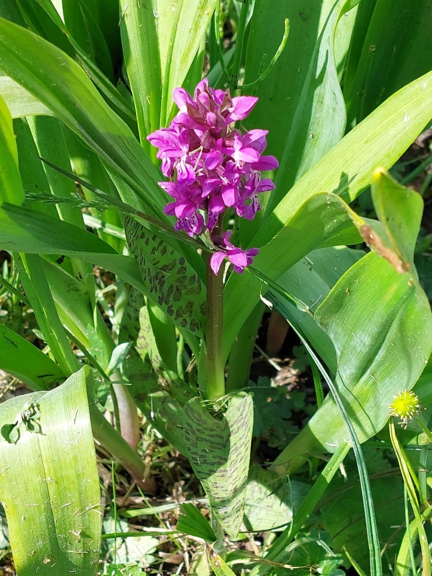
The image puts the yellow flower head at a depth of 37.3cm.
A straight line from the broad green leaf located at (287, 252) to the spotted orchid leaf located at (221, 454) would be 11.9cm long.
Along the camera's viewing axis, the spotted orchid leaf located at (221, 454) is 42.3cm out.
The camera depth at the broad green leaf located at (287, 252) is 37.9cm.
Measured from the camera, the green flower stem located at (213, 331) is 40.6cm away.
The point at (214, 472) sits 42.5cm from the camera.
The point at (372, 293) is at a depth of 35.9cm.
The depth of the point at (353, 313) is 36.8cm.
